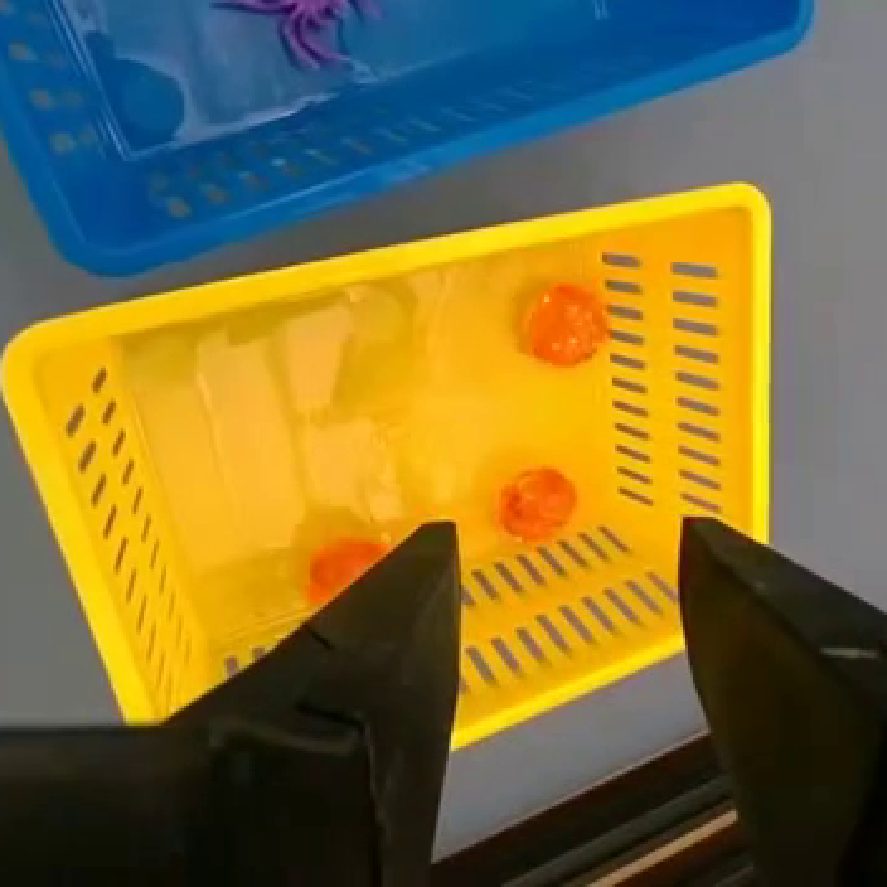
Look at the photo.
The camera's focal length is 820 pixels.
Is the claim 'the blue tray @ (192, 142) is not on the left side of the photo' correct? no
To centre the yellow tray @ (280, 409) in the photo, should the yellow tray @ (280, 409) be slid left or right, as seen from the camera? right
